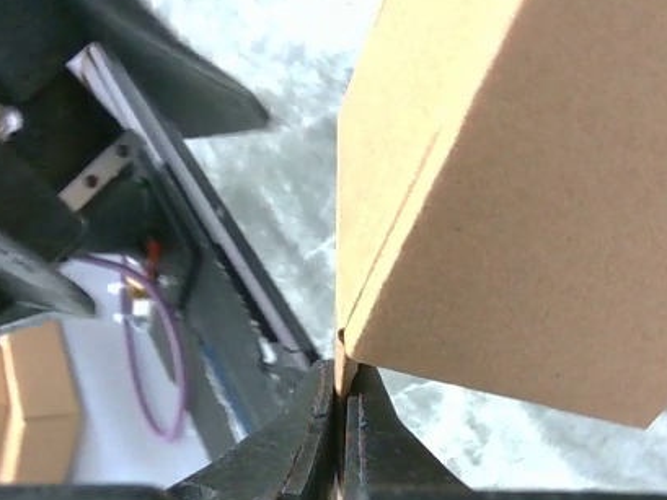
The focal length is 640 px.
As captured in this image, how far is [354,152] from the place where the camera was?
0.512 feet

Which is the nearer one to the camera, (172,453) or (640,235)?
(640,235)

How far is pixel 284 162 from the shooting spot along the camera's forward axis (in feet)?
1.254

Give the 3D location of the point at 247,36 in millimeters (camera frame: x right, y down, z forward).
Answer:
(-55, -136, 424)

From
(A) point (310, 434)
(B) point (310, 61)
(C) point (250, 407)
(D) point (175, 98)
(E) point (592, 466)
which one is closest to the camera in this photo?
(A) point (310, 434)

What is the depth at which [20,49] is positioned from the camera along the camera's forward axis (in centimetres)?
25.5

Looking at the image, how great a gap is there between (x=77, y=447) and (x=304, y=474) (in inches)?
30.38

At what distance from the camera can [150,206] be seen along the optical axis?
531 millimetres

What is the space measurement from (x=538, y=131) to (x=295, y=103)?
30.0cm

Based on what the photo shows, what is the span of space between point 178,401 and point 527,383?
1.426ft

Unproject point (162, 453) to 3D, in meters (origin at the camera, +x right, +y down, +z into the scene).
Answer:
(-0.142, 0.170, 0.529)

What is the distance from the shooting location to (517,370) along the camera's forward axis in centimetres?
10.7

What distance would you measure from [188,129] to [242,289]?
168mm

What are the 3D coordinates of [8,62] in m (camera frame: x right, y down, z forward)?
(-0.122, -0.070, 0.252)

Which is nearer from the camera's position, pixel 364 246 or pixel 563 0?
pixel 563 0

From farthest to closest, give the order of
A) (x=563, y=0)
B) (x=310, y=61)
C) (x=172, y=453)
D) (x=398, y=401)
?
(x=172, y=453)
(x=310, y=61)
(x=398, y=401)
(x=563, y=0)

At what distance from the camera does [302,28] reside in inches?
14.47

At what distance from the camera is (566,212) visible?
0.091 metres

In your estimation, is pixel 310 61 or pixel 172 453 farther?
pixel 172 453

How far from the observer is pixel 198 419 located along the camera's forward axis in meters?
0.466

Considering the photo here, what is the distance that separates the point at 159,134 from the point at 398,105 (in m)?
0.464

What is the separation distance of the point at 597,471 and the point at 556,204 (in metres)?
0.152

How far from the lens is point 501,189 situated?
0.293 feet
